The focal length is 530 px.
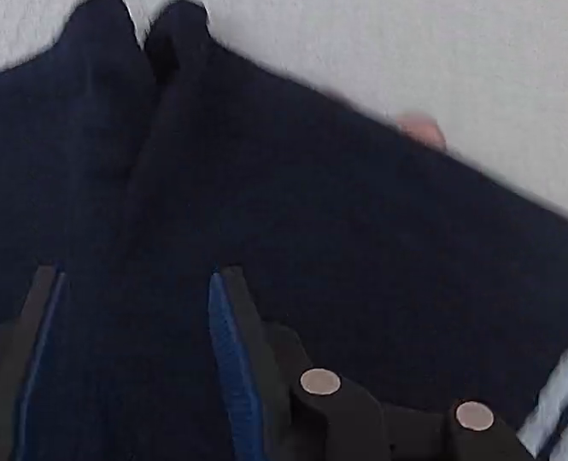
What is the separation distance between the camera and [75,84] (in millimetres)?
167

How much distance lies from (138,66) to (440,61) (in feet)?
0.329

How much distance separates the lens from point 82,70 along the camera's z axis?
6.57 inches

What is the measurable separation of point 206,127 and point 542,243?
11.3 centimetres

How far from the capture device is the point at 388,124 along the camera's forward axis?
160mm

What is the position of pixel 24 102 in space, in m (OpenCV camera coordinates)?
(-0.093, -0.046, 0.169)

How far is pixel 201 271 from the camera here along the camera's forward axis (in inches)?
6.16

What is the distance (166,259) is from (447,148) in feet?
0.301

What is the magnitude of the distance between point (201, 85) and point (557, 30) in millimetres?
126

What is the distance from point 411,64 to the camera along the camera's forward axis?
15.8 cm

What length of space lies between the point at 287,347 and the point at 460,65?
4.36 inches

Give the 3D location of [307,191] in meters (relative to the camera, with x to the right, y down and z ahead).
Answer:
(0.007, -0.012, 0.159)

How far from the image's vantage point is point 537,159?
15.0 cm

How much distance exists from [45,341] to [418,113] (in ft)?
0.400

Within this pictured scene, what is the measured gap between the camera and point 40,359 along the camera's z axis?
8.0 centimetres

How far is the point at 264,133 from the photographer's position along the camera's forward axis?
0.531 ft

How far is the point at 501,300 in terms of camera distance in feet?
0.488

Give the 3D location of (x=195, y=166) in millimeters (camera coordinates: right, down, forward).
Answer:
(-27, -20, 161)
